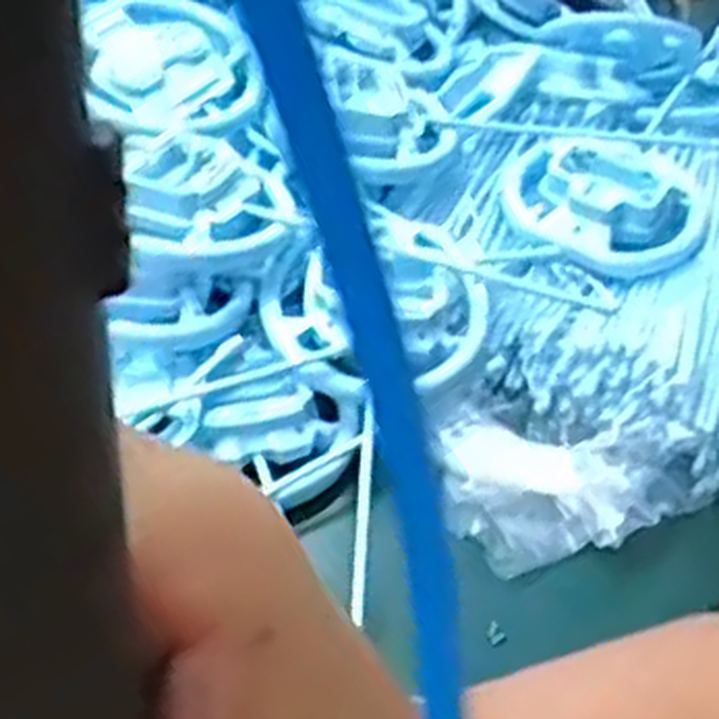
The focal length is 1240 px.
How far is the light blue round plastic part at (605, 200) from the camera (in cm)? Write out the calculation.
Edges: (502, 180), (705, 233)
Actual size ≈ 10.9 cm
Size in pixels = √((705 − 502)² + (233 − 180)²) = 210 px
Depth = focal length × actual size ÷ size in pixels = 1240 × 10.9 ÷ 210 = 64.4 cm
